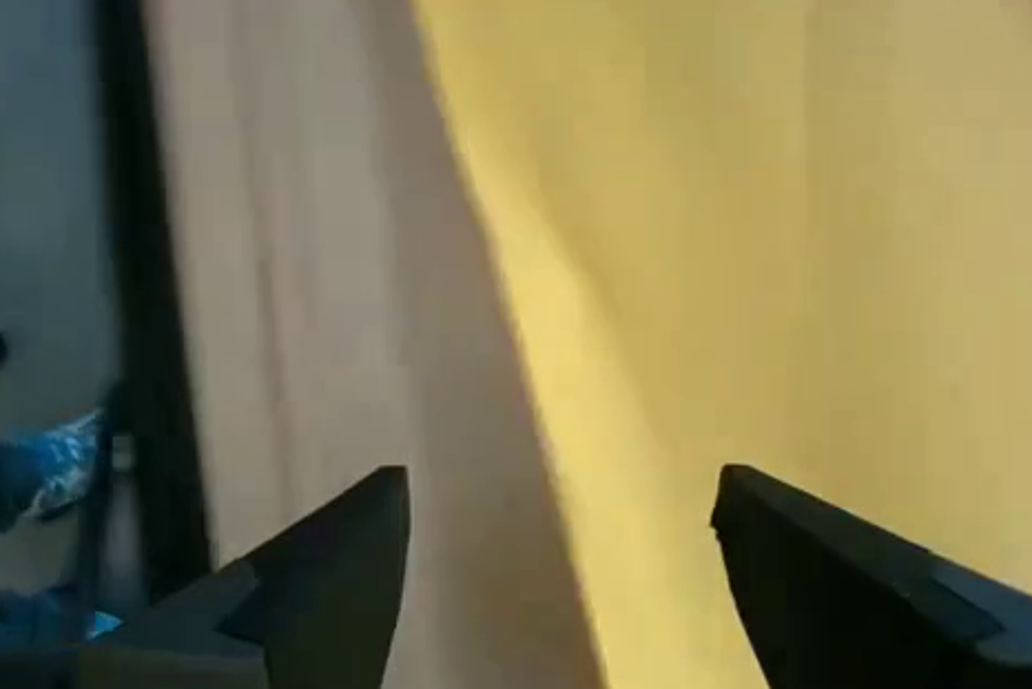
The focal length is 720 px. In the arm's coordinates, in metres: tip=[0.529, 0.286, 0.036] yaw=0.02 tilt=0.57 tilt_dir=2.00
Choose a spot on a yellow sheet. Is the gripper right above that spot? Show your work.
Yellow sheet: pixel (836, 309)
Going straight down, the gripper lands at: (603, 497)
Error right in the image ≈ 0.047 m
Error up in the image ≈ 0.037 m
Image right, in the arm's axes = (cos(yaw), sin(yaw)) = (cos(0.02), sin(0.02)) = (1.000, 0.020)
Image up, in the arm's axes = (-sin(yaw), cos(yaw)) = (-0.020, 1.000)
Move = error right × image right + error up × image up = 0.047 × (1.000, 0.020) + 0.037 × (-0.020, 1.000) = (0.046, 0.038) m
Target = tip + move = (0.529, 0.286) + (0.046, 0.038) = (0.575, 0.324) m
Length of the move = √(0.046² + 0.038²) = 0.060 m
Lined up (within 0.02 m)? 0.060 ≥ 0.02, so no
